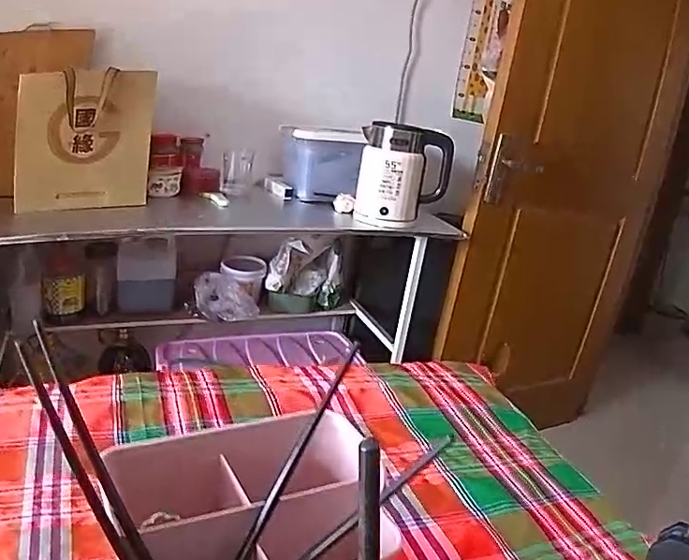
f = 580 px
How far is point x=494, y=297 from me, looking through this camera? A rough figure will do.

1.56 m

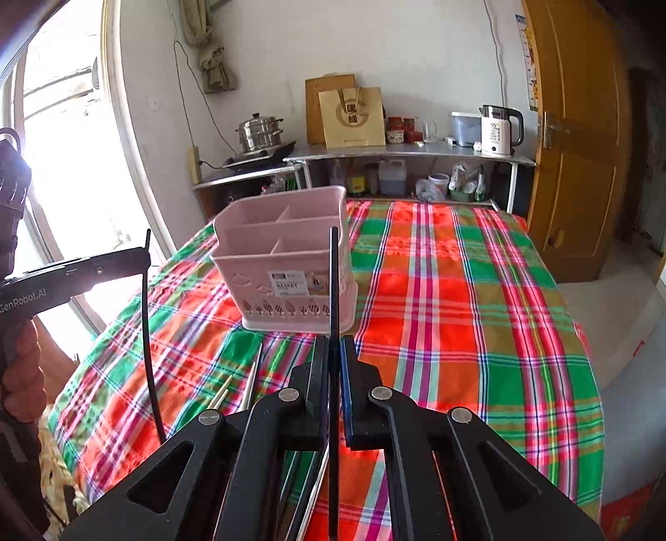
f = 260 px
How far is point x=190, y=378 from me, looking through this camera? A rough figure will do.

0.26 m

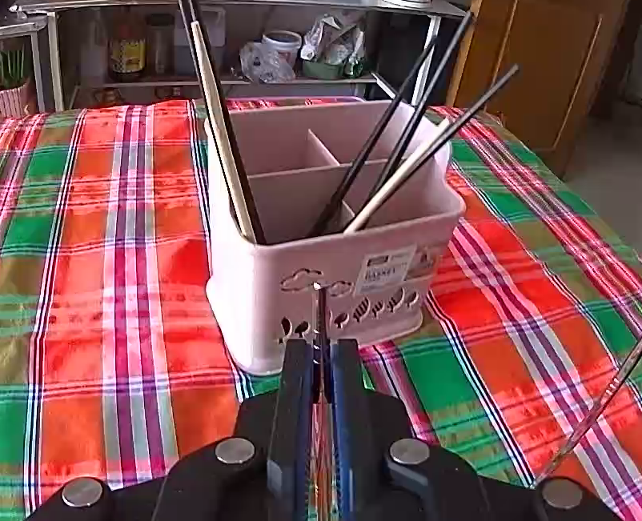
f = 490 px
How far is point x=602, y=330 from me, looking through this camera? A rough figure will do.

0.38 m

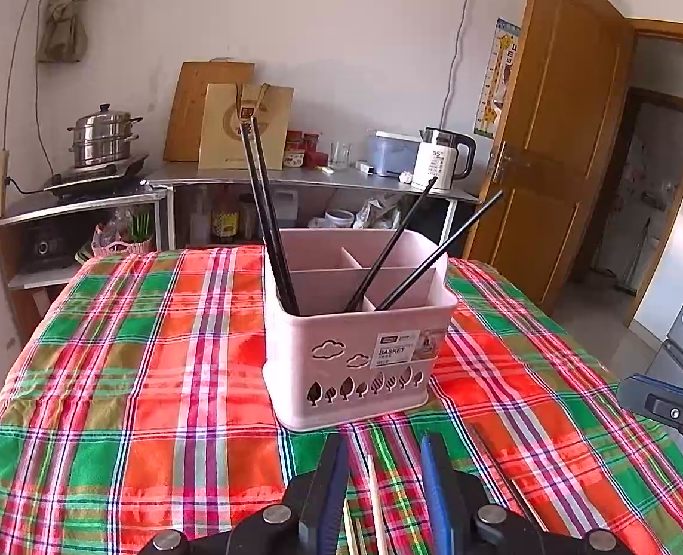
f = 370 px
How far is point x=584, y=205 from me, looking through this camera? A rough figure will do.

1.60 m

